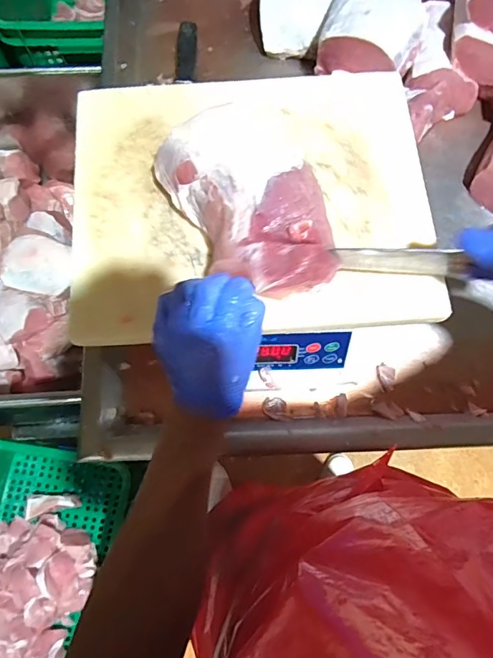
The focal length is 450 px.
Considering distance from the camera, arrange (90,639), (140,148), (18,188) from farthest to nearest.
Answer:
1. (18,188)
2. (140,148)
3. (90,639)

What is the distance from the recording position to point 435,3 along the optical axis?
2.397 ft

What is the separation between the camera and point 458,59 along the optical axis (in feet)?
2.210

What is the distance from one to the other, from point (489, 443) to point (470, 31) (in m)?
0.577

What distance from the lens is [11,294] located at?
3.107 feet

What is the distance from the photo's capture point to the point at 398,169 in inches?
19.41

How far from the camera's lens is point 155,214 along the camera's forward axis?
0.482 m

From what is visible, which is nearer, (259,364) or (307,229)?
(307,229)

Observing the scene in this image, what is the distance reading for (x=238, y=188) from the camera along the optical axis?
415 millimetres

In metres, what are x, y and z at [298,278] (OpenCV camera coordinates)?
(0.046, -0.045, 0.403)

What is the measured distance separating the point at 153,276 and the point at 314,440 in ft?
0.910

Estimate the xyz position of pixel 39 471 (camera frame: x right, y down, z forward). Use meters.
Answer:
(-0.517, 0.354, 1.125)

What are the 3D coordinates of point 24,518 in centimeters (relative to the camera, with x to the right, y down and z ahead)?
(-53.7, 45.8, 109.2)

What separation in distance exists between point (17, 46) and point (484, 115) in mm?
902

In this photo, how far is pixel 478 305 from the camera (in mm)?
650

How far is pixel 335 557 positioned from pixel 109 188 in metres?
0.417

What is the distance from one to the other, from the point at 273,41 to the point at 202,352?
624mm

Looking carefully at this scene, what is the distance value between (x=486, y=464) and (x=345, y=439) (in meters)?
1.090

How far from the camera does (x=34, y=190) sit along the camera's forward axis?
118.1 centimetres

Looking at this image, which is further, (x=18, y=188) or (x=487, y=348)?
(x=18, y=188)

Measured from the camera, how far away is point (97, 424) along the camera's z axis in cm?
57.2

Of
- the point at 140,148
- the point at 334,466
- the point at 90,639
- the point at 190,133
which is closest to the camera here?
the point at 90,639

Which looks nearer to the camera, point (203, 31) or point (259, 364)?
point (259, 364)
